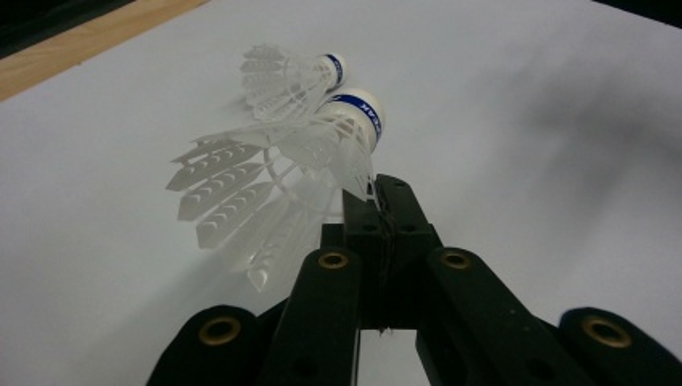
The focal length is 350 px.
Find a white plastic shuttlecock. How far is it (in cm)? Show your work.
Position in the image: (287, 82)
Edge pixels: (243, 82), (341, 82)
Span in pixels = 341 − 243 = 98 px
Physical span ≈ 7.5 cm
Depth = focal length × physical span / span in pixels = 350 × 7.5 / 98 = 26.8 cm
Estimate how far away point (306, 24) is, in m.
0.339
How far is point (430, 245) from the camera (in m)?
0.079
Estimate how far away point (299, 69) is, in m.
0.252
